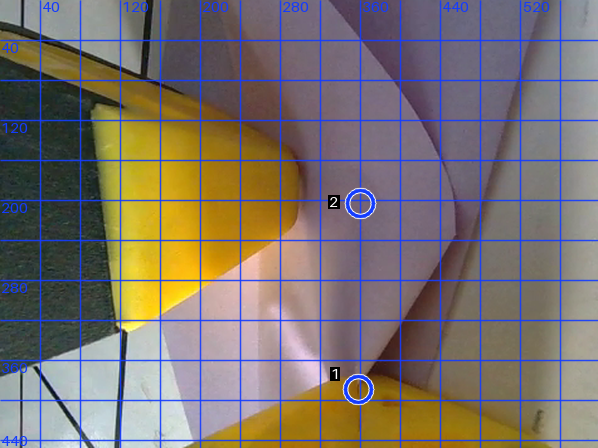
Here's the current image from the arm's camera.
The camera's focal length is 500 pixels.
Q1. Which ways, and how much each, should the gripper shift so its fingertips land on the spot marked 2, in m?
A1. right 0.000 m, up 0.035 m, forward 0.013 m

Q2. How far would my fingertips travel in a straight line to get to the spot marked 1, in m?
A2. 0.012 m

